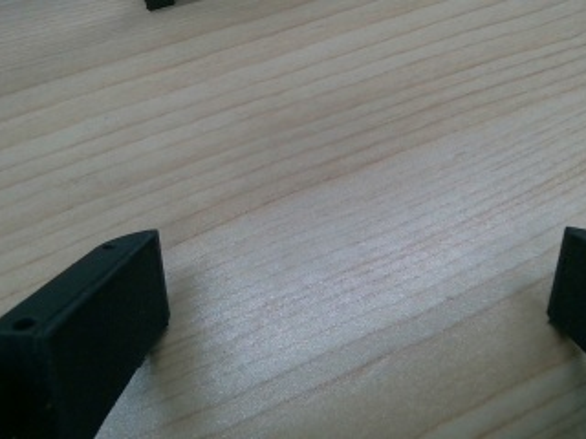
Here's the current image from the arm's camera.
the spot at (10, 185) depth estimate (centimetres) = 9.8
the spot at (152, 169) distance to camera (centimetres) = 9.8
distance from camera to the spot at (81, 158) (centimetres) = 10.1
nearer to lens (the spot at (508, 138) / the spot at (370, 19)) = spot at (508, 138)
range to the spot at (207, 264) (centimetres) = 8.7
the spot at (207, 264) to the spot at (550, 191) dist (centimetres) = 8.1
